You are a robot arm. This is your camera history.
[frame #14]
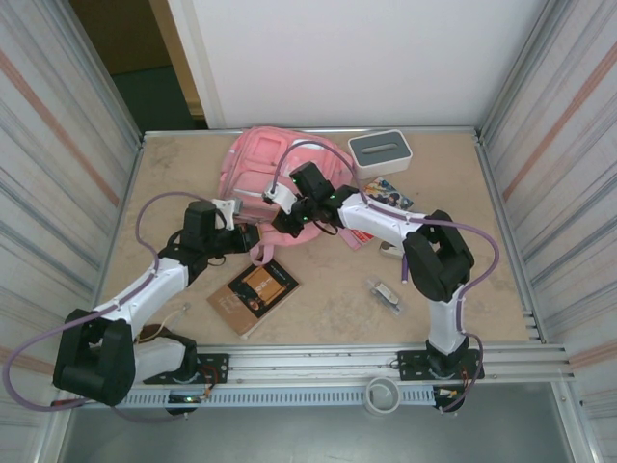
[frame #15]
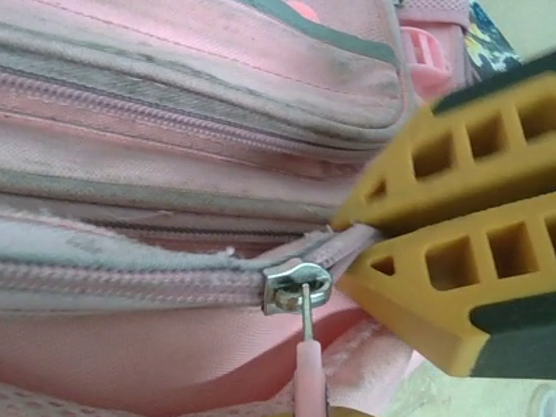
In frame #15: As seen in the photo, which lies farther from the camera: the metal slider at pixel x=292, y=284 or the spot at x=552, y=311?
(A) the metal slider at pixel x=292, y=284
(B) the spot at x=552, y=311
A
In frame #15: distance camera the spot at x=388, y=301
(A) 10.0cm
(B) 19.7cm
A
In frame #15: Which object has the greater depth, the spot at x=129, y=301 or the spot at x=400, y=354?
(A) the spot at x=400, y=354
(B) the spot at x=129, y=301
A
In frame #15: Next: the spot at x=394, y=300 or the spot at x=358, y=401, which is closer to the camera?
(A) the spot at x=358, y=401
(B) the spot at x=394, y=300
B
